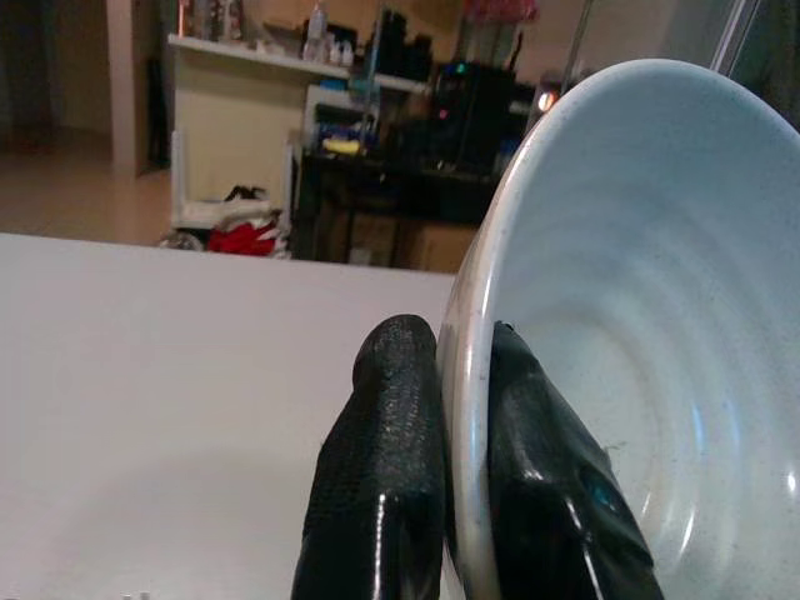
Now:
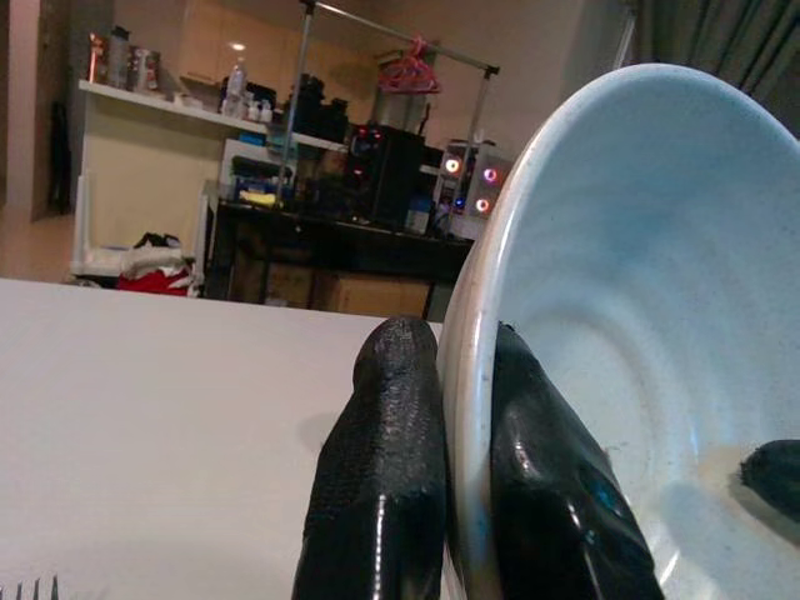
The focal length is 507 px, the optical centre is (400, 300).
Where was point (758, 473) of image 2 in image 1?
moved
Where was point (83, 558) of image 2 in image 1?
[164, 565]
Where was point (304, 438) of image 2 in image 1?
hidden
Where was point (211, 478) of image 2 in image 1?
[294, 471]
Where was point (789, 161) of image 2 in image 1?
moved
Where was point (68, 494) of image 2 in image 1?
[151, 487]
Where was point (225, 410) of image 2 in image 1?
[309, 390]
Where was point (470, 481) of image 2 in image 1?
moved
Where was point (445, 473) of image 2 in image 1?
on the gripper
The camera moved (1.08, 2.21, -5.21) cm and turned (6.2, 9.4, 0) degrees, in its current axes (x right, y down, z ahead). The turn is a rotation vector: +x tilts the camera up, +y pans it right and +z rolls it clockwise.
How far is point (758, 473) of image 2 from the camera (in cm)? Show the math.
In image 1: it moved, so can't triangulate
Depth by eye ~ 13.8 cm
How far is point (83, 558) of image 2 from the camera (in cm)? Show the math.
In image 1: (164, 565)
Lens distortion: small
Corrected for the turn = (164, 565) rotated by (-6.2, -9.4, 0) degrees = (31, 672)
Parallax in y = 672 - 558 = 114 px
Pixels from centre = 672 - 300 = 372 px
Depth = (focal length * move down - pixels from centre * move ahead) / parallax = (507 * 2.21 - 372 * (-5.21)) / 114 = (1120.47 - (-1938.12)) / 114 = 3058.59 / 114 = 26.8 cm
